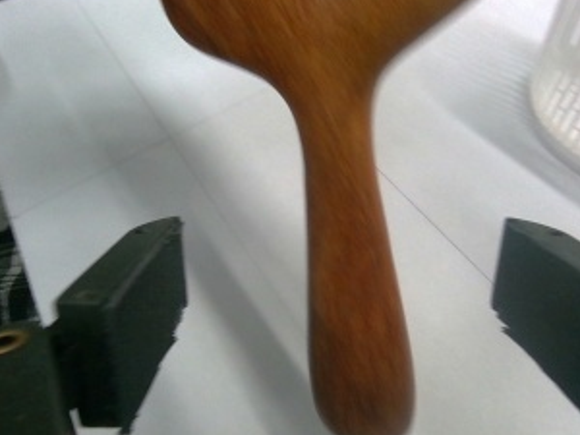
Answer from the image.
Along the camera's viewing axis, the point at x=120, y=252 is 0.08 metres out.
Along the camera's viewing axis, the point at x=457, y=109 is 0.27 metres out.
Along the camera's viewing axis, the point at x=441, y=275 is 0.21 metres out.
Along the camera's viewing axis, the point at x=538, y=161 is 0.24 metres out.
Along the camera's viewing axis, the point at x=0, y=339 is 0.07 metres out.
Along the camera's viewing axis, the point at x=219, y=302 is 0.22 metres out.
